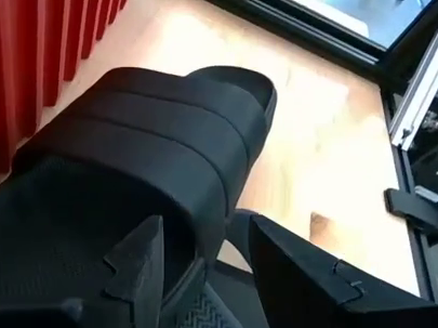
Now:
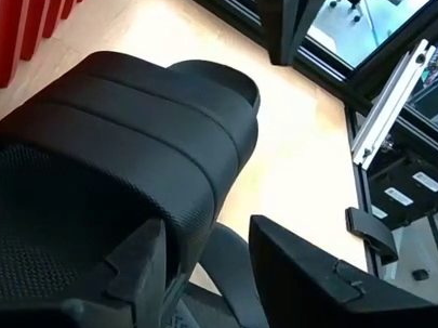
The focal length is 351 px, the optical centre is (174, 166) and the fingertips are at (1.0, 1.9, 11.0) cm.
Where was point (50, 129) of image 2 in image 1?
[76, 140]
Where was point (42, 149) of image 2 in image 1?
[74, 158]
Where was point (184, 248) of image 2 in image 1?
[199, 237]
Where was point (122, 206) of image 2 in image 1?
[147, 201]
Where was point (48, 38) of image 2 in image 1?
[86, 59]
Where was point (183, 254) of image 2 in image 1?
[199, 243]
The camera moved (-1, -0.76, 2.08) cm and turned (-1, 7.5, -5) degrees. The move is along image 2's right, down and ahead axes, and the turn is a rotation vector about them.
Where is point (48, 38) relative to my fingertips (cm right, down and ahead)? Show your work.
In image 1: (86, 59)
Lens distortion: small
Without the rotation = (86, 59) rotated by (1, -7.5, 5) degrees = (45, 38)
Disparity in x = 45 - 48 = -3 px, too small to triangulate
Estimated depth ≈ 25.9 cm
Right of the camera = (x - centre x) × depth / focal length = (48 - 174) × 25.9 / 351 = -9.3 cm
Down from the camera = (y - centre y) × depth / focal length = (38 - 166) × 25.9 / 351 = -9.4 cm
Offset = (right, down, depth) - fingertips = (-9.3, -9.4, 25.9) - (1.0, 1.9, 11.0) = (-10.3, -11.3, 14.9) cm
Between the fingers? no
